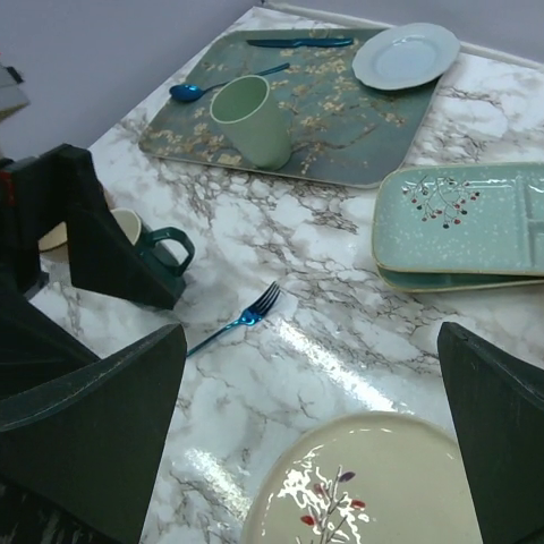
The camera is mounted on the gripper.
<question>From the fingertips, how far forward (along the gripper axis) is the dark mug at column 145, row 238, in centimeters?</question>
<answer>24.6 cm</answer>
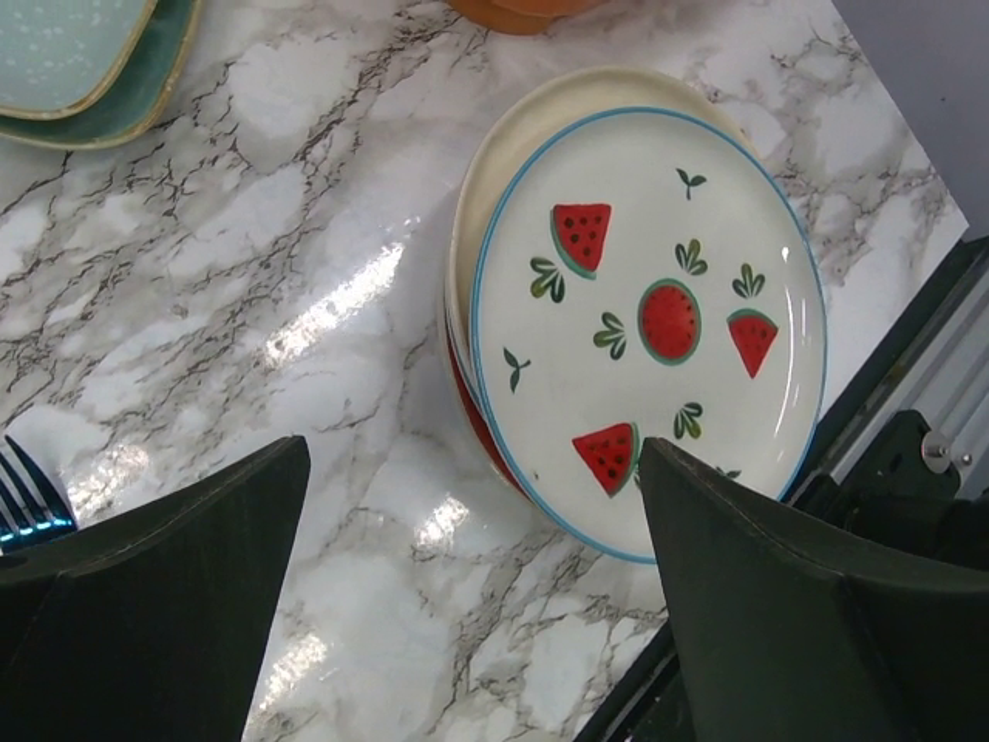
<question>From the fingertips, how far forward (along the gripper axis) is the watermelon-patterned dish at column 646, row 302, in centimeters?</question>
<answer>12.8 cm</answer>
